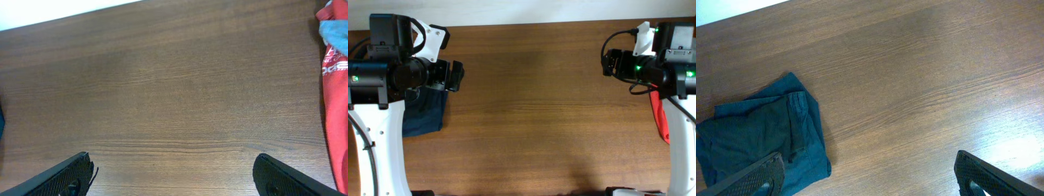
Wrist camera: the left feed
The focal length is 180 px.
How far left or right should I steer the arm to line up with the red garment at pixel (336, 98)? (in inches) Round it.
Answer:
12 inches right
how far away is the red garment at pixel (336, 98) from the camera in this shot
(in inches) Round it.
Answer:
Roughly 13 inches
